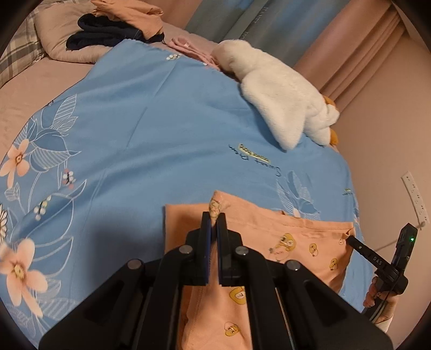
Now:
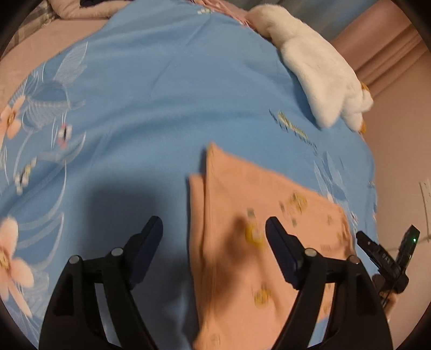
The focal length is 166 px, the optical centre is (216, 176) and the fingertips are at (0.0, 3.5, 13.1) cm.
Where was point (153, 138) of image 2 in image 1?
[134, 180]
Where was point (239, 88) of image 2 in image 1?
[201, 129]
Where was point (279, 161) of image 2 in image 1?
[237, 188]
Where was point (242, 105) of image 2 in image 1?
[203, 145]
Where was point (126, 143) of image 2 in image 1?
[115, 185]
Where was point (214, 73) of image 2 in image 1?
[180, 117]
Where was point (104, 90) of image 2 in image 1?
[94, 140]
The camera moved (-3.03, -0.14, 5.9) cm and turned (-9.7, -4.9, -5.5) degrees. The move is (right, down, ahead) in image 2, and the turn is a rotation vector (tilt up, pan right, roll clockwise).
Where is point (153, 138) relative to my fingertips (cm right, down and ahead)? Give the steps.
Same point in image 1: (134, 180)
Lens distortion: small
Corrected for the turn = (134, 180) rotated by (9.7, 4.9, 5.5) degrees = (151, 145)
Disparity in y = 145 - 138 = 7 px, too small to triangulate
Depth by eye ~ 15.5 cm
Right of the camera ~ -6.3 cm
Down from the camera ~ -3.8 cm
Offset = (right, down, depth) - fingertips = (-6.3, -3.8, 15.5) - (0.0, 3.5, 13.1) = (-6.3, -7.3, 2.4) cm
Between the fingers? no
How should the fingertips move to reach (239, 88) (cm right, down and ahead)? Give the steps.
Same point in image 1: (201, 129)
Lens distortion: too large to triangulate
Depth by eye ~ 26.3 cm
Right of the camera ~ 4.1 cm
Down from the camera ~ -15.6 cm
Offset = (right, down, depth) - fingertips = (4.1, -15.6, 26.3) - (0.0, 3.5, 13.1) = (4.1, -19.1, 13.2) cm
Between the fingers? no
